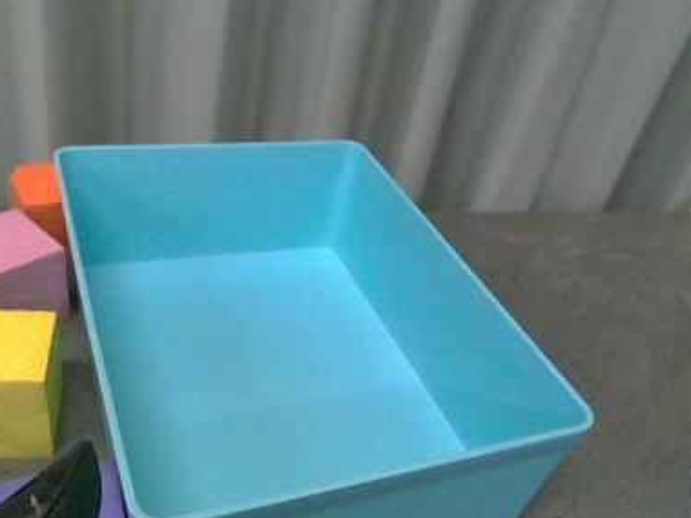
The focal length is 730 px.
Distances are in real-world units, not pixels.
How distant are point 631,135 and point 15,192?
0.61m

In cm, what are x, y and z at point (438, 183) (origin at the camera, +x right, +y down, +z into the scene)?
(10.0, -8.1, 79.3)

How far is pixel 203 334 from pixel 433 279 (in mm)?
171

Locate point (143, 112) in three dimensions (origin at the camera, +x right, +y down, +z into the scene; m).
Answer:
(-0.188, -0.135, 0.675)

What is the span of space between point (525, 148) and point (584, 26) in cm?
12.6

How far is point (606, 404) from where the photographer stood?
558 mm

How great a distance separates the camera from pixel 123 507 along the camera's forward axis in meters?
0.32

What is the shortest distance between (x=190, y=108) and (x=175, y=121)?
0.02 m

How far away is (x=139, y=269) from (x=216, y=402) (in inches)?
6.29

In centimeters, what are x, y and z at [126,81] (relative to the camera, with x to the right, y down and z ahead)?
(-19.9, -16.1, 66.2)

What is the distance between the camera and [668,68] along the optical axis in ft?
2.47

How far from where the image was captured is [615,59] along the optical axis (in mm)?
747

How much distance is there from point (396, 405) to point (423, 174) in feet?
1.03

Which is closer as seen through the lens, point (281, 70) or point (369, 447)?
point (369, 447)

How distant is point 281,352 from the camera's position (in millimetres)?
528

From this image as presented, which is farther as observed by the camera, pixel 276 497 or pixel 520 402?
pixel 520 402

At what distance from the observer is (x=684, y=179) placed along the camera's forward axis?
0.88 meters

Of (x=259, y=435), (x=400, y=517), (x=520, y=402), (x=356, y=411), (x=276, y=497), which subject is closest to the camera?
(x=276, y=497)

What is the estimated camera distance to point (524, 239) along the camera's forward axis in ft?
2.49

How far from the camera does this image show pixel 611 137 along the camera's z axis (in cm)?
79.4

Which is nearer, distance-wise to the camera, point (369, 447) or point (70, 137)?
point (369, 447)

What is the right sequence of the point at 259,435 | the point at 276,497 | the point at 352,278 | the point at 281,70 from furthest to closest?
1. the point at 281,70
2. the point at 352,278
3. the point at 259,435
4. the point at 276,497

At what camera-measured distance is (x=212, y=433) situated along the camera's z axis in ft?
1.48
